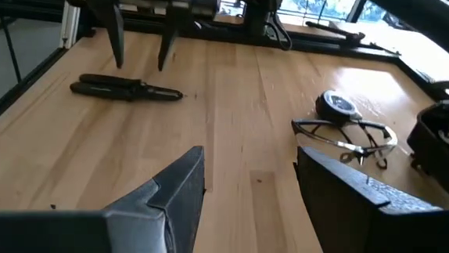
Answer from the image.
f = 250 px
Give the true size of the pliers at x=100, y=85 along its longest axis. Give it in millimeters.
164 mm
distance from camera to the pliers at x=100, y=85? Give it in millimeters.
380 mm
